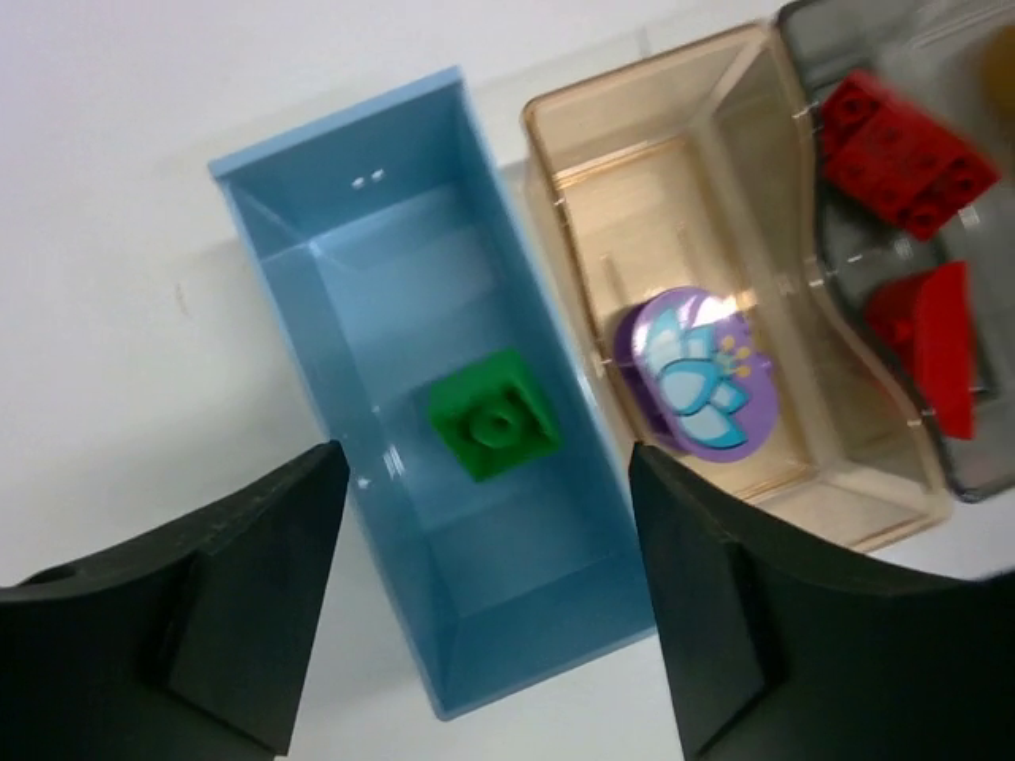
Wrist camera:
Query: Which side of the image is free of the purple rounded lego @ (695, 373), right or left?
Options: right | left
Result: left
Query: Should the operator aim the camera further left or right to frame the purple rounded lego @ (695, 373) in the middle?
Options: right | left
Result: right
